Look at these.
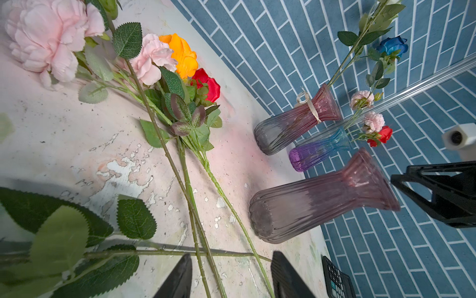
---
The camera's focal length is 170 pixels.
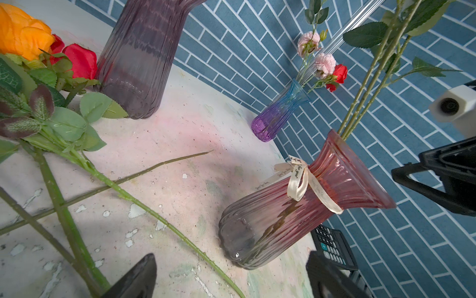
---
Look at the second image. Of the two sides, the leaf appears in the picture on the right.
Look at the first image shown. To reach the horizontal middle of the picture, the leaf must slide right.
